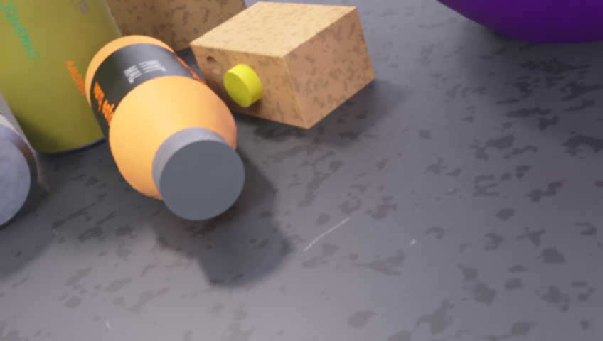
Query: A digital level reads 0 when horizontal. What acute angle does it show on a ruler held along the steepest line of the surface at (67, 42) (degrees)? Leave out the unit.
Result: 90
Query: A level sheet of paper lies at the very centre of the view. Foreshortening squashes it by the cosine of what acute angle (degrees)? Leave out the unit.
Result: 60
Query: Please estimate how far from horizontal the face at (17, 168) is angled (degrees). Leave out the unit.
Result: 90
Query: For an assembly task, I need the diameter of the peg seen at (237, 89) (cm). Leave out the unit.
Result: 1.8
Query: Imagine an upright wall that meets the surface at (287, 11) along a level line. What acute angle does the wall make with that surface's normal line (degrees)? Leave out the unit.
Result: 0
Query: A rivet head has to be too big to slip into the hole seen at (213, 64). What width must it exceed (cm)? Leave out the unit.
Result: 0.9
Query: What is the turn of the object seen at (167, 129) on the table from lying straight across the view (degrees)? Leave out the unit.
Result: 66
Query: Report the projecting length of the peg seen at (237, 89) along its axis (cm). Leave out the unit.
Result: 0.7
